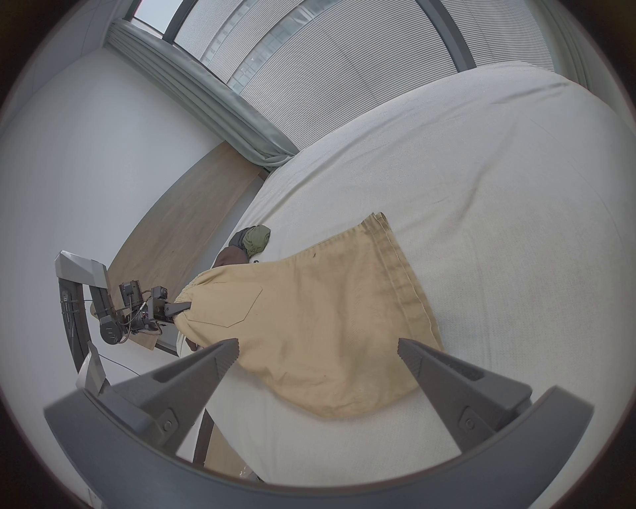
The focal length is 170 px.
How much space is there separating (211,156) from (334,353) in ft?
4.58

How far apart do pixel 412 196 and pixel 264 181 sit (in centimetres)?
130.2

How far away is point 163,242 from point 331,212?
3.040 feet

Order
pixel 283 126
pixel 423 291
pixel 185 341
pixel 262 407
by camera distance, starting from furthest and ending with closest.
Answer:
pixel 283 126
pixel 185 341
pixel 262 407
pixel 423 291

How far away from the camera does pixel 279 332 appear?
242mm

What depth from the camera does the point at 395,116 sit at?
0.50 meters

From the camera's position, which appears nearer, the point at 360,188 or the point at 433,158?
the point at 433,158

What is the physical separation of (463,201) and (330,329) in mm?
256

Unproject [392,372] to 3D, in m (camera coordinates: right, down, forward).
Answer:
(0.077, 0.121, 0.146)

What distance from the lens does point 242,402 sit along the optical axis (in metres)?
0.23

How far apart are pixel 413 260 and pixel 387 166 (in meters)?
0.26

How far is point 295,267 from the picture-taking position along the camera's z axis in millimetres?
326

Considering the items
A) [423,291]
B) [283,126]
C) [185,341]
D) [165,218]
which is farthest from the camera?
[283,126]

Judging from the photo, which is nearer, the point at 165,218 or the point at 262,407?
the point at 262,407

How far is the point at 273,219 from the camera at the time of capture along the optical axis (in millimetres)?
624

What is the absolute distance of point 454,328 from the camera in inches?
5.15

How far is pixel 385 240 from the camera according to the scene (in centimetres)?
24.2

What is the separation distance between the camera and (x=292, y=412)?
178 millimetres

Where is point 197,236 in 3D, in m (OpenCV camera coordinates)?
(-0.698, -0.110, 0.877)

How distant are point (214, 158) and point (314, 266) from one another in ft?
4.10

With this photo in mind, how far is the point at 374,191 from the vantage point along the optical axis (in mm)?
329

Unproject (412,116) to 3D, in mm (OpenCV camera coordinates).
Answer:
(311, -452, 420)

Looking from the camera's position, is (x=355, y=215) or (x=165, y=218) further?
(x=165, y=218)
